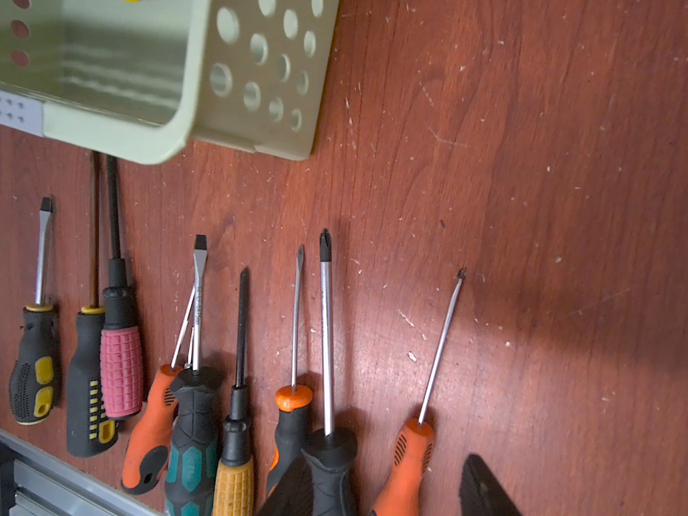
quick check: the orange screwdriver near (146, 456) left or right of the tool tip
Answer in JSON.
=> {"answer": "left"}
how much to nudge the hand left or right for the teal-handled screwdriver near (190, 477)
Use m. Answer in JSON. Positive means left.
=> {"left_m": 0.122}
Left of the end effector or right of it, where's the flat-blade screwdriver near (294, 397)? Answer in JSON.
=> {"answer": "left"}
